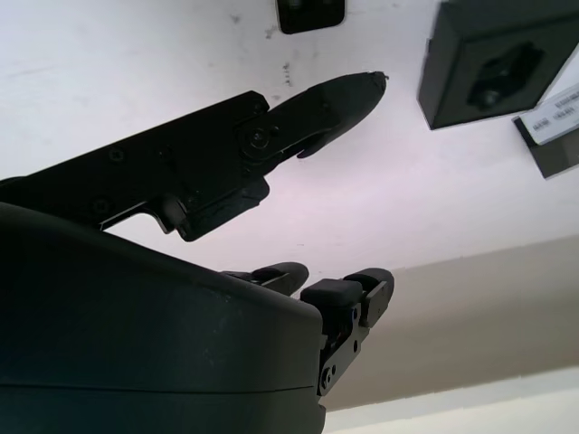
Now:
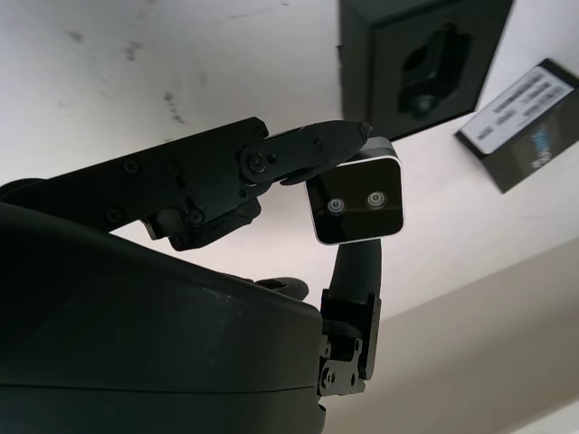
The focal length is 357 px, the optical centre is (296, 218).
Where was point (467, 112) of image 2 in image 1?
[526, 108]
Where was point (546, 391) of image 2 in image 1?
[540, 357]
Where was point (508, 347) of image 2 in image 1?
[517, 315]
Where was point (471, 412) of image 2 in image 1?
[467, 360]
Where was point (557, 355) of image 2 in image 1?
[561, 330]
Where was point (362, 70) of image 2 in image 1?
[445, 68]
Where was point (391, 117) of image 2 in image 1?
[460, 106]
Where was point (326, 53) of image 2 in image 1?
[418, 45]
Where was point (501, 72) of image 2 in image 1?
[571, 72]
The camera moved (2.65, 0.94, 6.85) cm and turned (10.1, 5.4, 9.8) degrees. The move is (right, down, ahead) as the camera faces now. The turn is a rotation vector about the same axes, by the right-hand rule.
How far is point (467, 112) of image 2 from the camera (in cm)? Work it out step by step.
Same point in image 1: (526, 108)
Lens distortion: small
Corrected for the turn = (526, 108) rotated by (-10.1, -5.4, -9.8) degrees = (458, 147)
Parallax in y = 147 - 112 = 35 px
Pixels from centre = 147 - 218 = -71 px
Depth = (focal length · move down - pixels from centre · move ahead) / parallax = (357 · 0.94 - (-71) · 6.85) / 35 = (335.58 - (-486.35)) / 35 = 821.93 / 35 = 23.5 cm
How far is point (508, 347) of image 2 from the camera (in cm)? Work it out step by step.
Same point in image 1: (517, 315)
Lens distortion: small
Corrected for the turn = (517, 315) rotated by (-10.1, -5.4, -9.8) degrees = (502, 341)
Parallax in x = 502 - 508 = -6 px, too small to triangulate
Depth by eye ≈ 74.6 cm
